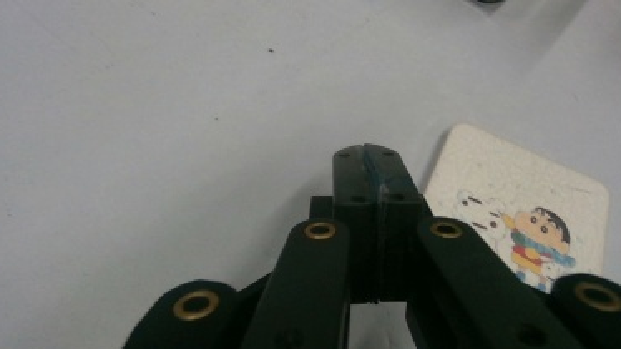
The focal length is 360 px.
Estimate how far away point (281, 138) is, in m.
0.123
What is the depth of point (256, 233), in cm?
10.6
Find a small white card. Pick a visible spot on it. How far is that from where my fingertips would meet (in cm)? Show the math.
Where the fingertips would meet: at (359, 184), depth ≈ 10.8 cm
Small white card: at (533, 205), depth ≈ 12.2 cm
Ahead = object depth − fingertip depth = 12.2 − 10.8 = 1.4 cm
Right of the fingertips ≈ 6.0 cm
Down from the fingertips ≈ 0.7 cm
Distance = √(ahead² + right² + down²) = √(1.4² + 6.0² + 0.7²) = 6.2 cm
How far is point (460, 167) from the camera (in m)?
0.126
